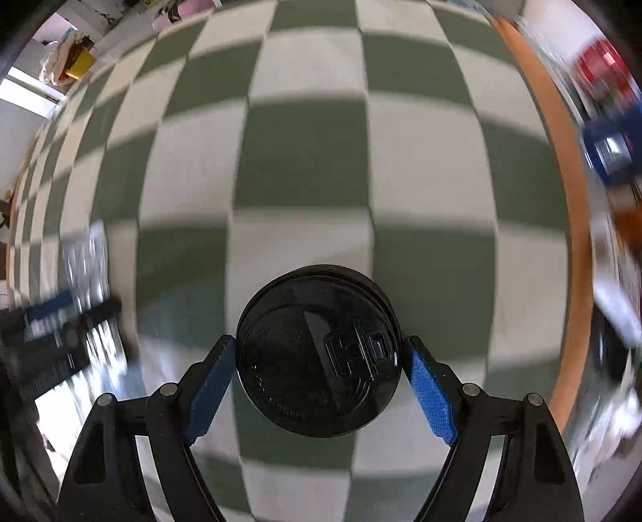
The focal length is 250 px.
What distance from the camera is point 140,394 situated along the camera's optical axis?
0.447 ft

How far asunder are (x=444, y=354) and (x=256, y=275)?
11.0cm

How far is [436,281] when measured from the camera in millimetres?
118

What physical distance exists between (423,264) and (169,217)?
149 mm

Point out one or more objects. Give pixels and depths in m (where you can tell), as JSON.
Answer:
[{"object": "blister pack", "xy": [86, 273]}, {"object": "black plastic cup lid", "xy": [319, 352], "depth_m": 0.101}]

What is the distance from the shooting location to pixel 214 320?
0.13 metres

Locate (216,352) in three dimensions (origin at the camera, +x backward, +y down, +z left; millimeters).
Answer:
(-92, 32, 43)

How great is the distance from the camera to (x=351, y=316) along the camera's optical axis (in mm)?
102

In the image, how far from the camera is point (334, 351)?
10.1cm

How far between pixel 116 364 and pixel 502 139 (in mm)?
324

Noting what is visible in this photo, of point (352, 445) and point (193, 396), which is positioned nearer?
point (193, 396)

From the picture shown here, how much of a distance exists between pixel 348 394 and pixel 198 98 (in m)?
0.21

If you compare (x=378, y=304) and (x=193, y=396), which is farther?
(x=378, y=304)

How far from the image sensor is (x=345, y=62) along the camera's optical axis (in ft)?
0.40

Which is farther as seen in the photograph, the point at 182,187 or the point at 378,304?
the point at 182,187

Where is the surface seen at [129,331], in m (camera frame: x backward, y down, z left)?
(-0.136, 0.040, 0.136)

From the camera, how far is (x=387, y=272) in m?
0.12

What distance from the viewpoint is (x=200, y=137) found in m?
0.13
